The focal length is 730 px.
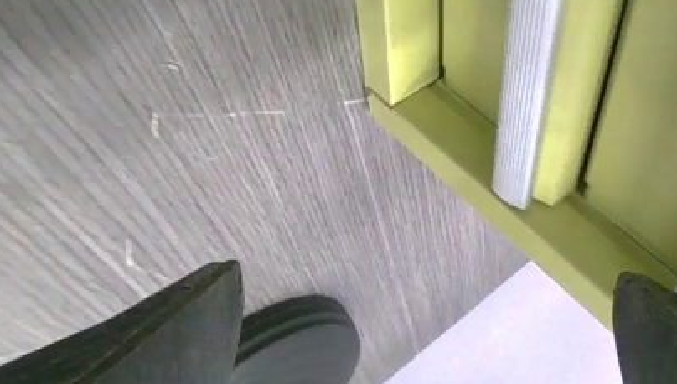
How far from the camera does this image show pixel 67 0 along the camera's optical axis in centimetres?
16.9

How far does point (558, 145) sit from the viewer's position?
185 millimetres

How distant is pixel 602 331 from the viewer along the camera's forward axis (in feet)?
1.52

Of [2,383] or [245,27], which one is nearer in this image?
[2,383]

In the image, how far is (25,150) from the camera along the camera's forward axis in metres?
0.19

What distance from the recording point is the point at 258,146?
23.7cm

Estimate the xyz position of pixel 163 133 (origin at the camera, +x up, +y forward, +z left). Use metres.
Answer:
(0.016, 0.210, 0.048)

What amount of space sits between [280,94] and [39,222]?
0.250ft

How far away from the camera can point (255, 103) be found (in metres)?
0.22

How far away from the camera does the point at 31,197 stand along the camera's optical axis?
198mm

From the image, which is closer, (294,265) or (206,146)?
(206,146)

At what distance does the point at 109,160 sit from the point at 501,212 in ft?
0.36

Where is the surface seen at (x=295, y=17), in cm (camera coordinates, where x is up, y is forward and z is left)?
(5.0, 21.2, 1.2)

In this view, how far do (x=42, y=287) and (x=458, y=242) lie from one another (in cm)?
21.7

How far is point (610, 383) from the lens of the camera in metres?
0.44

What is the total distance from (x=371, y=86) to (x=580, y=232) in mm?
88

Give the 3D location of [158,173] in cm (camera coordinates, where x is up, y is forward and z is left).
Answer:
(0.5, 21.9, 5.1)

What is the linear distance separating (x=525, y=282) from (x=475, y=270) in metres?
0.09

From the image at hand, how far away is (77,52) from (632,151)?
0.14 metres

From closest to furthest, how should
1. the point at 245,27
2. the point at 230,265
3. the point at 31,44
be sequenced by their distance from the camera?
the point at 230,265, the point at 31,44, the point at 245,27

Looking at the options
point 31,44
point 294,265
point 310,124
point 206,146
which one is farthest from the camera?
point 294,265

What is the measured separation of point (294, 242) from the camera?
0.933ft
